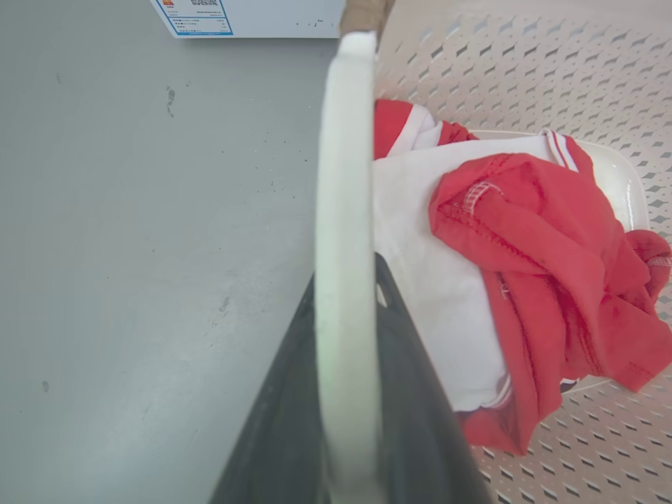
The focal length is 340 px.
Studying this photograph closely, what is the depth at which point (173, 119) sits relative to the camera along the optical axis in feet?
1.568

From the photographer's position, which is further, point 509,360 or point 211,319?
point 211,319

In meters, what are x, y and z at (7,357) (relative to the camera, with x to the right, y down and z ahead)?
(-0.412, 0.133, 0.440)

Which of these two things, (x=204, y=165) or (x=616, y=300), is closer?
(x=616, y=300)

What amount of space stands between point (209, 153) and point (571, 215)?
0.442m

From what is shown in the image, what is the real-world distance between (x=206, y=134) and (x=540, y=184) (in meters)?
0.439

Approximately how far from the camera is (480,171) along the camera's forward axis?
0.171 metres

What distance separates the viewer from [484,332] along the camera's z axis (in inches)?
7.20

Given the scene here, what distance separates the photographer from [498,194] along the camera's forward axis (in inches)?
6.47

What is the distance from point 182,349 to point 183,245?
13.3 cm

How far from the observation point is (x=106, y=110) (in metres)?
0.474

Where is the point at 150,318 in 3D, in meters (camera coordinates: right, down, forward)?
(-0.234, 0.083, 0.449)

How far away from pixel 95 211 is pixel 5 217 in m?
0.118

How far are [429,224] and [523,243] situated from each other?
0.160 feet

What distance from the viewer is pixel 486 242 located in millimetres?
168

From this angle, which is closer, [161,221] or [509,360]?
[509,360]

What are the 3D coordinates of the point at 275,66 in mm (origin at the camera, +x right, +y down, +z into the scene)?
(-86, -264, 483)

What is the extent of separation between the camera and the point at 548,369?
17.2 centimetres

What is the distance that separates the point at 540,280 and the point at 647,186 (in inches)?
7.69

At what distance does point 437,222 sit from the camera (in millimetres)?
178

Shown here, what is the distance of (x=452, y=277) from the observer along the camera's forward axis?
185mm
